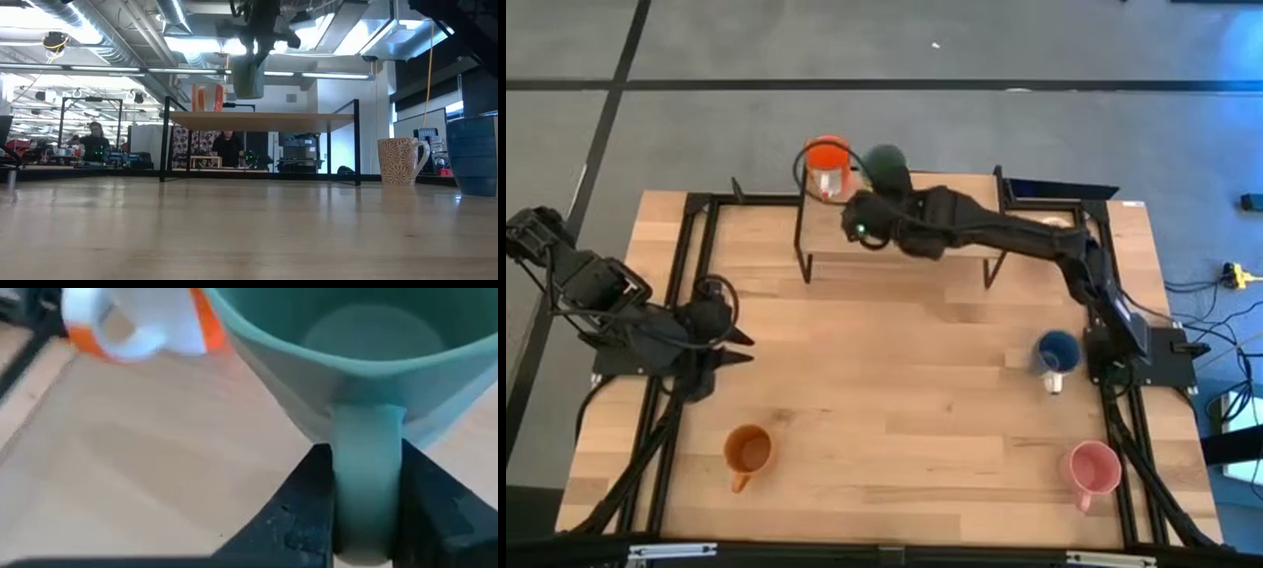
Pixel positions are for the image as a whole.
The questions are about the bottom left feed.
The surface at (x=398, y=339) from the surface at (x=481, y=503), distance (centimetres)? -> Estimated: 10.1 centimetres.
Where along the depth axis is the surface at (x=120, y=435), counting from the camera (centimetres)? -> It's 41.2 centimetres away.
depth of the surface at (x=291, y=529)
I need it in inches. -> 2.6 inches from the camera.
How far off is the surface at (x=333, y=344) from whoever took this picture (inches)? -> Roughly 6.3 inches.
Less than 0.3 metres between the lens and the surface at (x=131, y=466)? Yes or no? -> no
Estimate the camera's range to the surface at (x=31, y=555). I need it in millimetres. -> About 371 millimetres from the camera.
